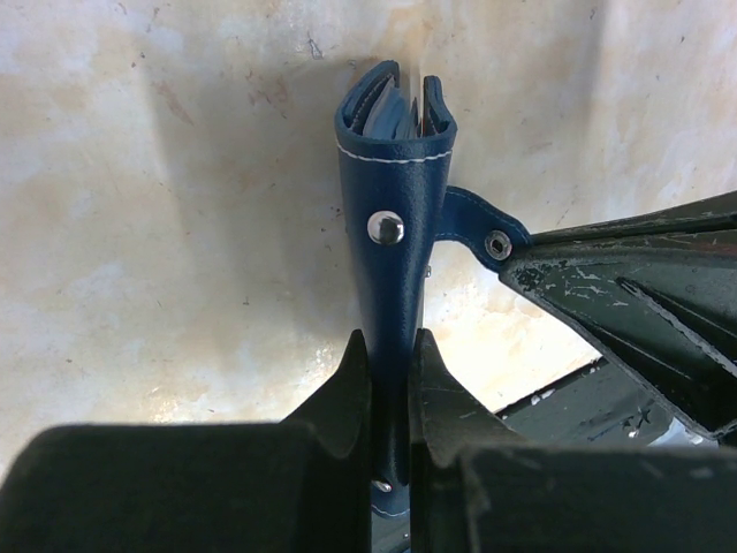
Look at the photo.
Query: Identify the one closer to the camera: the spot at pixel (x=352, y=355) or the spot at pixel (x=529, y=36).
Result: The spot at pixel (x=352, y=355) is closer to the camera.
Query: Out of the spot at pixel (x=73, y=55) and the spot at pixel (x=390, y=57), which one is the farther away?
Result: The more distant is the spot at pixel (x=390, y=57).
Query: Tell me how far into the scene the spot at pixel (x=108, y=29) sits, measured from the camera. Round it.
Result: It's 11 cm away.
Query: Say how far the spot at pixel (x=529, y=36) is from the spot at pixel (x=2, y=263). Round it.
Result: roughly 17 cm
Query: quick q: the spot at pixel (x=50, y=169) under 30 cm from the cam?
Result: yep
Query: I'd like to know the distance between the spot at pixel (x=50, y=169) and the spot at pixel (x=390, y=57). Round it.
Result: It's about 9 cm.
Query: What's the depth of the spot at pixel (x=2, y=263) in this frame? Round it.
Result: Its depth is about 12 cm.
